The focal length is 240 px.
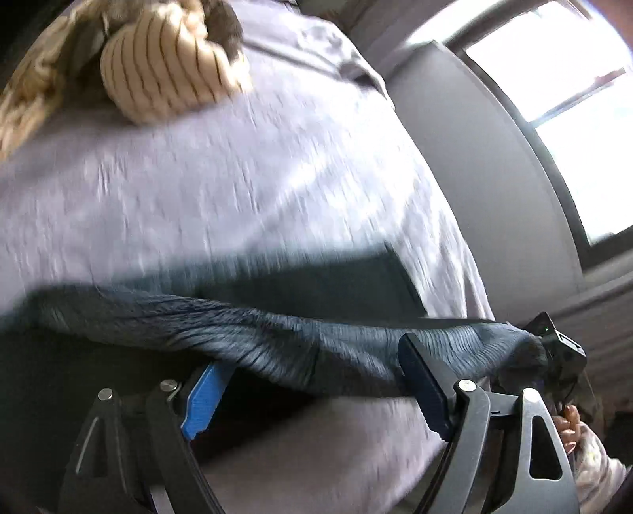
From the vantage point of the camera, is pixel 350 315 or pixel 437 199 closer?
pixel 350 315

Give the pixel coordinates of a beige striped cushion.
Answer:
(166, 67)

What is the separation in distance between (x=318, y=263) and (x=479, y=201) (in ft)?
3.133

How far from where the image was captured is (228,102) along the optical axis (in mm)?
287

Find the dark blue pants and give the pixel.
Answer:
(277, 336)

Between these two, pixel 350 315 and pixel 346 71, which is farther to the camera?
pixel 346 71

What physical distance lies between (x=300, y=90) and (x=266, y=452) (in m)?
0.561

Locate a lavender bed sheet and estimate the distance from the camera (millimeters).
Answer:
(237, 198), 243 millimeters

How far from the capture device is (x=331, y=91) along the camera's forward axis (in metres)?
0.445

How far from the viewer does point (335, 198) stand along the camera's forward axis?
33.1 cm

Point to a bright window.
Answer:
(574,119)

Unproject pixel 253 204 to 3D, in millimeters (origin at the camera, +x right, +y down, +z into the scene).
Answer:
(-71, -69, 252)

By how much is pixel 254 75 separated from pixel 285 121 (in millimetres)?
161

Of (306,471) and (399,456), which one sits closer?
(306,471)

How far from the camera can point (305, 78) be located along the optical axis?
0.422 meters

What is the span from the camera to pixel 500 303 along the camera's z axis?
874 millimetres

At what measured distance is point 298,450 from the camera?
0.186 meters

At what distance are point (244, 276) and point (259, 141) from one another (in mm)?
187

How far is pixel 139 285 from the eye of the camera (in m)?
0.168

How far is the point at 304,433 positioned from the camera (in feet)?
0.647

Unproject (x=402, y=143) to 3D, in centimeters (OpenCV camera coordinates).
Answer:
(20.7, -30.8, 52.0)
